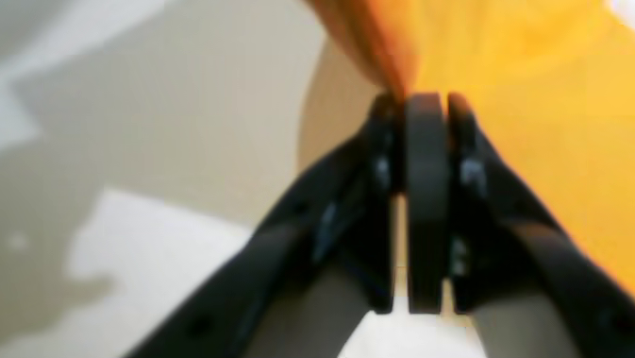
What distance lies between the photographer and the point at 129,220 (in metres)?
0.319

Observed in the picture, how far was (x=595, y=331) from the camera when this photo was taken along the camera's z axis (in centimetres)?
5.7

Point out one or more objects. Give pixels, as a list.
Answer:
- t-shirt (539, 1)

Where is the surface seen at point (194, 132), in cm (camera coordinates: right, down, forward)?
(-7.2, -2.9, 33.2)

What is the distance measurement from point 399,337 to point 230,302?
0.313 metres

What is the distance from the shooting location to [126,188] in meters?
0.319

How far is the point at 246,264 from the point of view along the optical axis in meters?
0.077

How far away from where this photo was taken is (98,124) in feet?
1.042

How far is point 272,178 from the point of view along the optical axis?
344mm

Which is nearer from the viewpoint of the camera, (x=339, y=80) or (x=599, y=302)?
(x=599, y=302)

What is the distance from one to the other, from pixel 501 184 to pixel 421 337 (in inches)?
11.96

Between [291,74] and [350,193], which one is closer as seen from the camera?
[350,193]

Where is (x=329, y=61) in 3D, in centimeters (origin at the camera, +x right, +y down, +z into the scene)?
(1.0, -8.2, 36.0)

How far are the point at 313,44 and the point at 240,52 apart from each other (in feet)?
0.162

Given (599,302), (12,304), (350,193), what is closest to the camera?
(599,302)

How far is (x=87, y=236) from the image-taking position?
312 millimetres

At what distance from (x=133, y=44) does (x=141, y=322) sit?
16.1 centimetres

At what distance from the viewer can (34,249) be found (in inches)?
11.99
